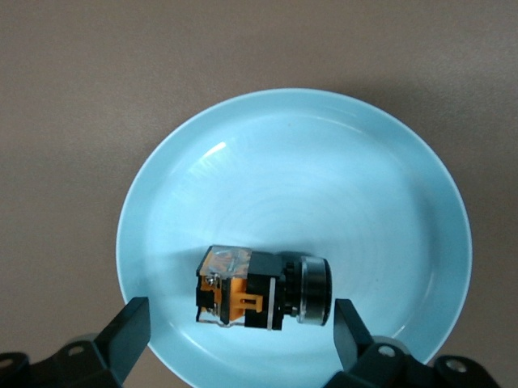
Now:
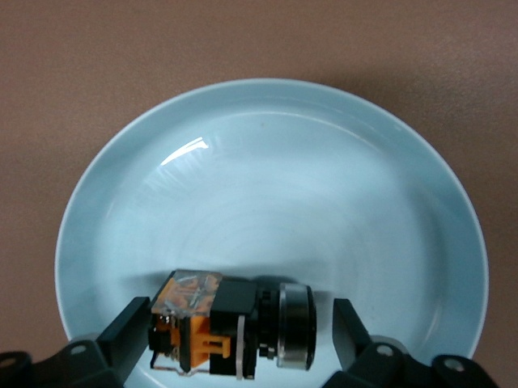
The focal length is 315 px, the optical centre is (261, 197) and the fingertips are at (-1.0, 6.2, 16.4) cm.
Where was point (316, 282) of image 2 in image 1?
[330, 256]
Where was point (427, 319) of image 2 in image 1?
[423, 289]
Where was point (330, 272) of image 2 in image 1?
[342, 249]
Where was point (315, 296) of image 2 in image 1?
[330, 266]
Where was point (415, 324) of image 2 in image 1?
[413, 293]
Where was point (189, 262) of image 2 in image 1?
[224, 239]
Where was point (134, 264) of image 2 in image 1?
[178, 240]
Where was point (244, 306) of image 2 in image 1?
[274, 271]
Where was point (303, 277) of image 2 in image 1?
[319, 252]
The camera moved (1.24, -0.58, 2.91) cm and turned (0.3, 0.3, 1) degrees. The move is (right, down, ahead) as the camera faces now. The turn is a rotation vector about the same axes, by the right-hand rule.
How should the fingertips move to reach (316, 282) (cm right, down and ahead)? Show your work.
Same point in image 1: (330, 256)
Lens distortion: small
Corrected for the turn = (330, 256) rotated by (-0.3, -0.3, -1) degrees = (329, 256)
Parallax in y = 256 - 282 = -26 px
Pixels from centre = 256 - 197 = 59 px
Depth = (focal length * move down - pixels from centre * move ahead) / parallax = (315 * (-0.58) - 59 * 2.91) / (-26) = (-182.7 - 171.69) / (-26) = -354.39 / (-26) = 13.6 cm
Right of the camera = (x - centre x) * depth / focal length = (316 - 261) * 13.6 / 315 = 2.4 cm
Down from the camera = (y - centre y) * depth / focal length = (282 - 197) * 13.6 / 315 = 3.7 cm
Offset = (right, down, depth) - fingertips = (2.4, 3.7, 13.6) - (-1.0, 6.2, 16.4) = (3.4, -2.5, -2.8) cm
Between the fingers? no
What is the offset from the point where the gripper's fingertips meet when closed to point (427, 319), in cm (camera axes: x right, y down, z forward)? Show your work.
Same point in image 1: (423, 289)
Lens distortion: small
Corrected for the turn = (423, 289) rotated by (-0.3, -0.3, -1) degrees = (423, 288)
Parallax in y = 288 - 319 = -31 px
Pixels from centre = 288 - 197 = 91 px
Depth = (focal length * move down - pixels from centre * move ahead) / parallax = (315 * (-0.58) - 91 * 2.91) / (-31) = (-182.7 - 264.81) / (-31) = -447.51 / (-31) = 14.4 cm
Right of the camera = (x - centre x) * depth / focal length = (427 - 261) * 14.4 / 315 = 7.6 cm
Down from the camera = (y - centre y) * depth / focal length = (319 - 197) * 14.4 / 315 = 5.6 cm
Offset = (right, down, depth) - fingertips = (7.6, 5.6, 14.4) - (-1.0, 6.2, 16.4) = (8.6, -0.6, -2.0) cm
Between the fingers? no
